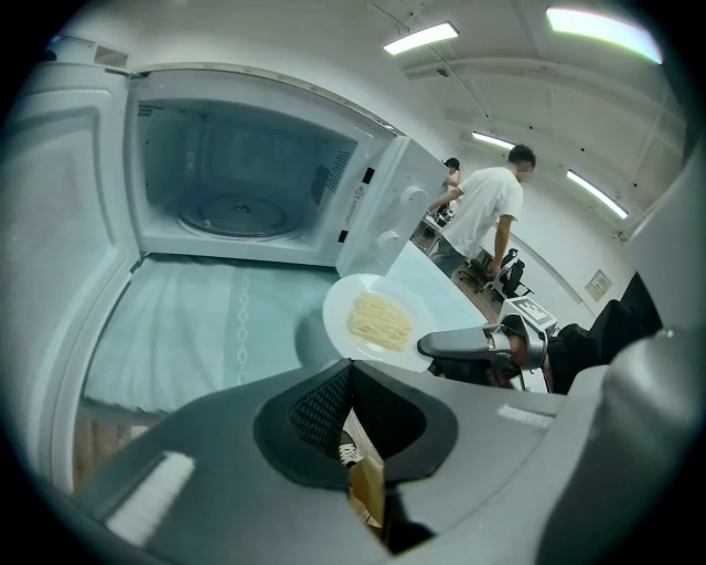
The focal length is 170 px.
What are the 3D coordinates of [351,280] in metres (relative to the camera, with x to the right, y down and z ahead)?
(0.000, 0.003, 0.236)

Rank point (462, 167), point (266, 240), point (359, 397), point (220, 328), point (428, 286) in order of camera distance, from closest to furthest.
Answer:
1. point (359, 397)
2. point (220, 328)
3. point (266, 240)
4. point (428, 286)
5. point (462, 167)

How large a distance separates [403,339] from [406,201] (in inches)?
7.31

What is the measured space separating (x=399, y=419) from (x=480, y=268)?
3928 millimetres

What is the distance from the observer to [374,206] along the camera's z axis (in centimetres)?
21.7

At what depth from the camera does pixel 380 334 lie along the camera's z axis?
200mm

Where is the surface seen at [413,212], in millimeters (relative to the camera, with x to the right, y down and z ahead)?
(95, -103, 237)

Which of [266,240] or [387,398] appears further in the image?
[266,240]

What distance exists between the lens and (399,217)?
0.24 meters

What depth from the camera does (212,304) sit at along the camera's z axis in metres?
0.17

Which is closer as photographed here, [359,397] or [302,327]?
[359,397]

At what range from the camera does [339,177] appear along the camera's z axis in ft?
0.71

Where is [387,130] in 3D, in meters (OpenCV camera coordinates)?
(0.047, -0.190, 0.169)

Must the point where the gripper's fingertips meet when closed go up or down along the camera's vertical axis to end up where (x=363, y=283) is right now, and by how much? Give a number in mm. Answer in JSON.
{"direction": "up", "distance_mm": 47}

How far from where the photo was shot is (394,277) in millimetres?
419

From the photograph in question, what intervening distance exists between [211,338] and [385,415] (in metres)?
0.19

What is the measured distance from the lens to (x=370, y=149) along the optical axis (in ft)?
0.60

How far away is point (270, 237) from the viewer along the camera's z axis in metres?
0.25

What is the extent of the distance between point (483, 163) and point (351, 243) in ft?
18.62

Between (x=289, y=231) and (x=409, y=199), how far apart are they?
0.21 metres

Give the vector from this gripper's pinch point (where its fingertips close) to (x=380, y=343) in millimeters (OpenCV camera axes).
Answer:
(28, 27, 86)

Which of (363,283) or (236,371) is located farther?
(363,283)

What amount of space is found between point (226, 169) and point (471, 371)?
56.9 centimetres

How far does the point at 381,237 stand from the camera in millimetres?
250

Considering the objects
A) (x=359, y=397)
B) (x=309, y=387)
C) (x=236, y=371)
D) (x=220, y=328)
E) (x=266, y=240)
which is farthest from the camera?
(x=266, y=240)

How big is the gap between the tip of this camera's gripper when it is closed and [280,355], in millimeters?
111

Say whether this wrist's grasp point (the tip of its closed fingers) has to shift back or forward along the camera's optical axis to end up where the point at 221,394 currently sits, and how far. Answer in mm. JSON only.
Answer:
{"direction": "back", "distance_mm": 61}
